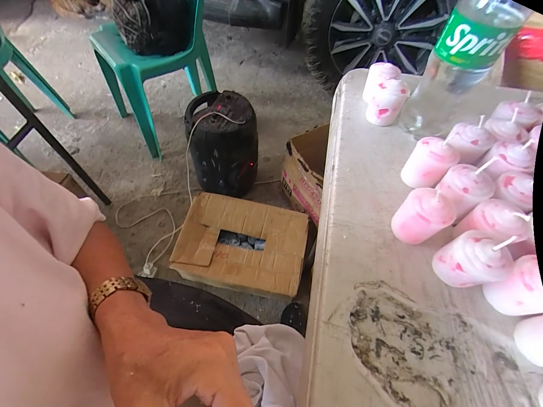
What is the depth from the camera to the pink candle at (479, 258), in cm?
20.8
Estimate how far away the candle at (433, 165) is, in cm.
26.2
